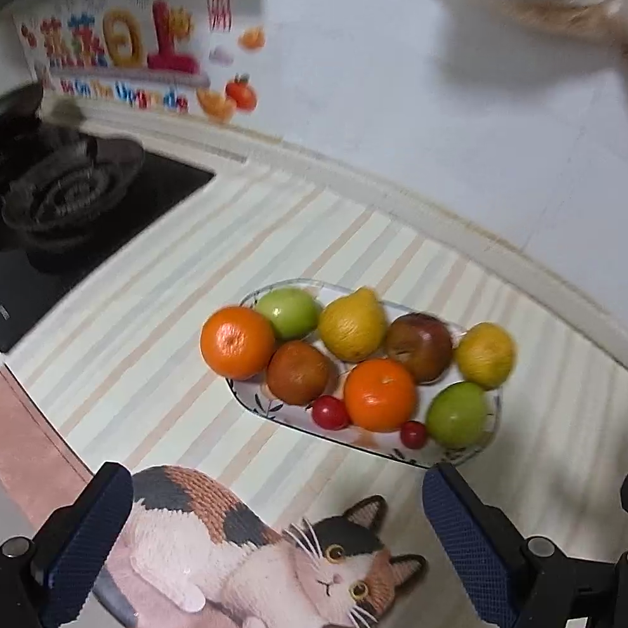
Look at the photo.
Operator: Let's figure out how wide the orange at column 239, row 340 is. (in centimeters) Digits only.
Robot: 6.1
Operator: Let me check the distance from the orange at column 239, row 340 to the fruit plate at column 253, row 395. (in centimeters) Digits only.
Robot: 6.0
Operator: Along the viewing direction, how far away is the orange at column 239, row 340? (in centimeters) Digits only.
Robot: 31.5
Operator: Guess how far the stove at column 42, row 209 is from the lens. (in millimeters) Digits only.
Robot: 500
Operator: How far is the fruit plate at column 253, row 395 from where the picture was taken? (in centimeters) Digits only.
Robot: 34.9
